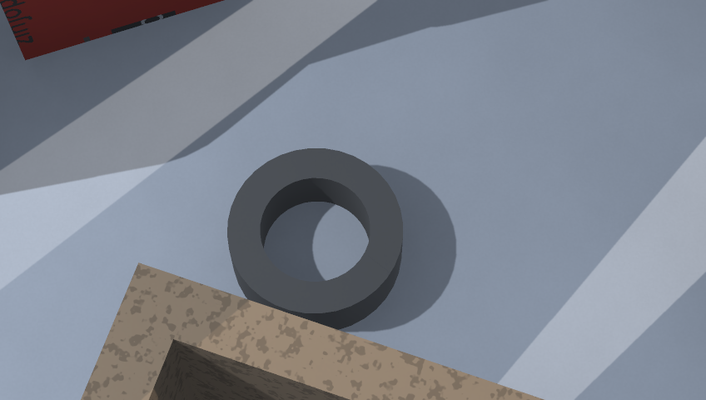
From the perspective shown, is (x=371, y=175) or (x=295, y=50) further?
(x=295, y=50)

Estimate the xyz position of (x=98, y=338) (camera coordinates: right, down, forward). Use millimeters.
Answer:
(-75, 41, 478)

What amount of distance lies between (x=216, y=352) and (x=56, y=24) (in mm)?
179

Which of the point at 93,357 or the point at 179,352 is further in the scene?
the point at 93,357

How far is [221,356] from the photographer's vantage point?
353mm

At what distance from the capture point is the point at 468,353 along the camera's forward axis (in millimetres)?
476

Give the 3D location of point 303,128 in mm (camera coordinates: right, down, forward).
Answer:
(-15, -22, 503)

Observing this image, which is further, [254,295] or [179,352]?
[254,295]

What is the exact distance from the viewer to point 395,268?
0.470 meters

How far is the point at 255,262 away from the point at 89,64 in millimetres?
93

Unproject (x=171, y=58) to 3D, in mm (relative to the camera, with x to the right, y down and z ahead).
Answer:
(-57, -44, 511)

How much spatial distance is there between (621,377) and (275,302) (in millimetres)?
103

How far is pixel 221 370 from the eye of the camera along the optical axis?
36.5 cm

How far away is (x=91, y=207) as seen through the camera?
1.619 ft

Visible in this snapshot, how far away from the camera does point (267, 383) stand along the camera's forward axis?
1.186 feet

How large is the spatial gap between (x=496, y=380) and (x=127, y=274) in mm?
114

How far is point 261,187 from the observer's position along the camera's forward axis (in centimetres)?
47.5

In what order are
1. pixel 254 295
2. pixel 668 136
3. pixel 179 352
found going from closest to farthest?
pixel 179 352, pixel 254 295, pixel 668 136

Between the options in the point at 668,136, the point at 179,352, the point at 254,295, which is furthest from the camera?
the point at 668,136

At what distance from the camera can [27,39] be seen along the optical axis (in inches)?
19.67

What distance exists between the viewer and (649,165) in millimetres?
497

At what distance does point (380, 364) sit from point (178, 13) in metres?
0.200
